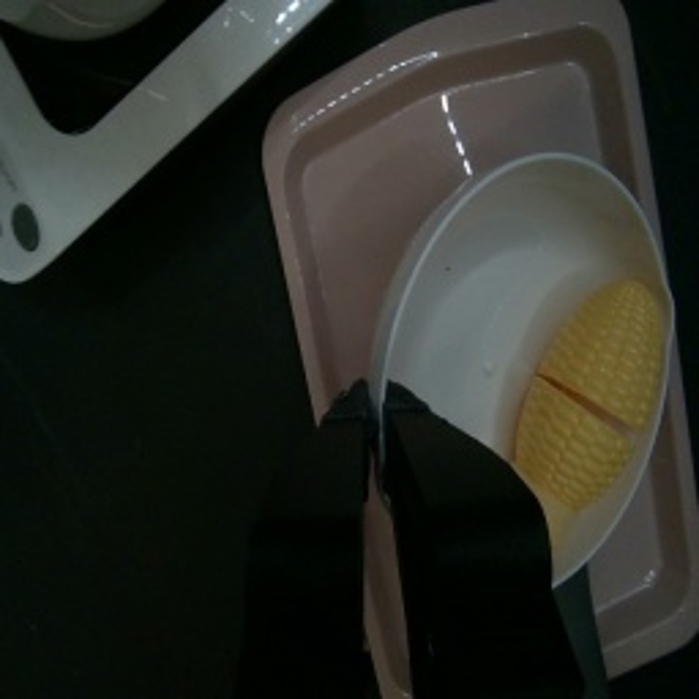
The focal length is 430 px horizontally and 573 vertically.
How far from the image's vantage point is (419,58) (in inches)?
6.13

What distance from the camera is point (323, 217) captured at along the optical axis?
172 millimetres

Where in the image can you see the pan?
(536,342)

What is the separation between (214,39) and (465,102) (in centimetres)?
9.4

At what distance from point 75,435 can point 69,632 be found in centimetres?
6.9

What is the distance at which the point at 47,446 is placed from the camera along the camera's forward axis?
186 millimetres

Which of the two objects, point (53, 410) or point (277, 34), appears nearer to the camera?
point (277, 34)

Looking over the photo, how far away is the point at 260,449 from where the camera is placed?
185 millimetres

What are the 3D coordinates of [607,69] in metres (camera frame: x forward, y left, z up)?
(0.160, -0.096, 0.078)

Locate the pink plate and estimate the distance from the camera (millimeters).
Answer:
(356,192), 171 millimeters

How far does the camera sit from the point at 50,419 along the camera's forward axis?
7.30 inches

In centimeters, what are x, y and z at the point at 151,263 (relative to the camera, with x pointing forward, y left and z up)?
(18.0, 8.4, 2.6)

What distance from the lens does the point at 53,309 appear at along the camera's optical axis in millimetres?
182

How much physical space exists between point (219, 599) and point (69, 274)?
4.89 inches

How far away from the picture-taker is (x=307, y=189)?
17.1 centimetres

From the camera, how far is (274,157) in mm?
162

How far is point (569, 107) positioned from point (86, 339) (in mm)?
212

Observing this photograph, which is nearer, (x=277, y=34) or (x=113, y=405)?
(x=277, y=34)
